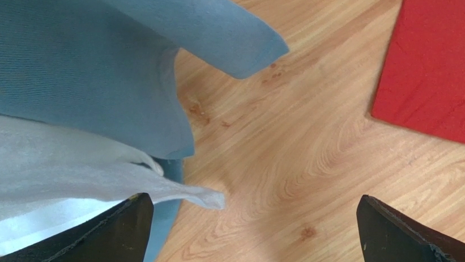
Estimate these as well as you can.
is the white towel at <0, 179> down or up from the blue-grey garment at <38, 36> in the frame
down

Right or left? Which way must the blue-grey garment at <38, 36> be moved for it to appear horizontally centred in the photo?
right

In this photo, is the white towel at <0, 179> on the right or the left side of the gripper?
left

